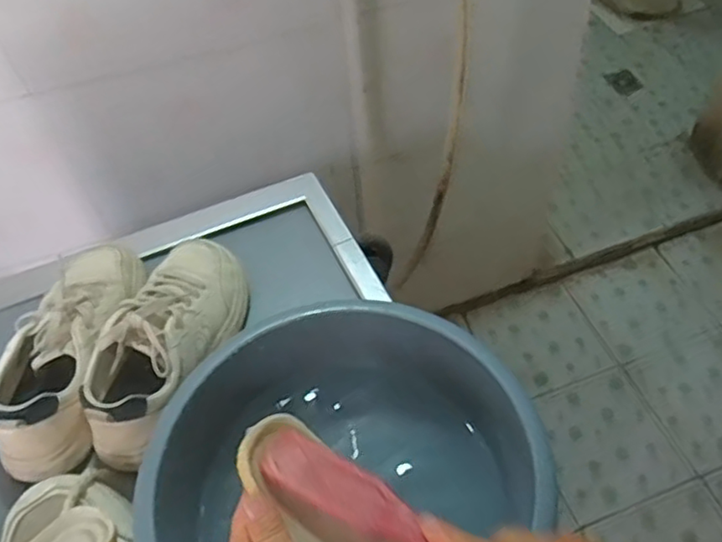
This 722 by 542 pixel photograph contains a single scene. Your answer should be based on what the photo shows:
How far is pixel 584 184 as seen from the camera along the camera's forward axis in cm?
189.6

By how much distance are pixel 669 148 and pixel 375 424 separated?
1.82 metres

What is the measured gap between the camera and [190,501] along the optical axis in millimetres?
503

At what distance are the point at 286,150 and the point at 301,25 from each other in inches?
9.11

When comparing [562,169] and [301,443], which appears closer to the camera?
[301,443]

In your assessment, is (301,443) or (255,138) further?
(255,138)

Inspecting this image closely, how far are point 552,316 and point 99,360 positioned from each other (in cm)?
127.2

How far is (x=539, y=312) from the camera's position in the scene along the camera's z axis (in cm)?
162.6

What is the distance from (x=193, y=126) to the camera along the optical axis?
1065 millimetres

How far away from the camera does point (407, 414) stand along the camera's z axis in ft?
1.89

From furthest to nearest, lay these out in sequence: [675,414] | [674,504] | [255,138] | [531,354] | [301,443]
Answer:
[531,354] > [675,414] > [674,504] > [255,138] > [301,443]

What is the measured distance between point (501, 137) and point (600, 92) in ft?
3.35

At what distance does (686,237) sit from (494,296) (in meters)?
0.60

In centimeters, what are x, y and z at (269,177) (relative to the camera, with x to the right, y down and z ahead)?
(-16.6, -17.0, 115.3)

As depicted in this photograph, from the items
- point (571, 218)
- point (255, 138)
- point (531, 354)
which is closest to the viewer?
point (255, 138)

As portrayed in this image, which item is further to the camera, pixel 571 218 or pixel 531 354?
pixel 571 218

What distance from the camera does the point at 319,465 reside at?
418mm

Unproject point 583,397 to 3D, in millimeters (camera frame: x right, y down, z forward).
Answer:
(532, 302, 1493)

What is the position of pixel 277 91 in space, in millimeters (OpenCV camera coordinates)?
(-139, -300, 1056)

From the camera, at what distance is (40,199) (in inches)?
40.03

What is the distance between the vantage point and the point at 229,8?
0.94 m

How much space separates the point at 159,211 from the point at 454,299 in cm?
84.4

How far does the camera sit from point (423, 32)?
112.5 centimetres
